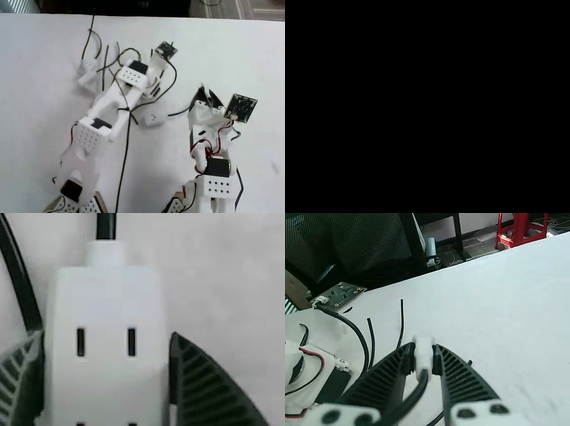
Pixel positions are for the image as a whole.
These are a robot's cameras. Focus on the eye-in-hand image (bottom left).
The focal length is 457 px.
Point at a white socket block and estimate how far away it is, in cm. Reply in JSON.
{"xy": [104, 378], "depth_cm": 10.8}
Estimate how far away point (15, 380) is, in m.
0.105
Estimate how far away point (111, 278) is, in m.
0.111
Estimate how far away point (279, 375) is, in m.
0.130
